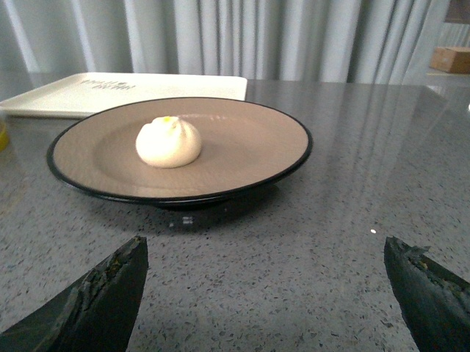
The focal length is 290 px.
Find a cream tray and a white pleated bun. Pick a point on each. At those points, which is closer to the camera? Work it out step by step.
Cream tray: at (59, 94), depth ≈ 54.8 cm
White pleated bun: at (169, 143), depth ≈ 24.4 cm
Comparison: 24.4 < 54.8
Answer: white pleated bun
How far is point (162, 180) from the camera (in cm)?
24.7
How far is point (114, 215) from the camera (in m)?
0.236
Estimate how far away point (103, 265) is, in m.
0.081
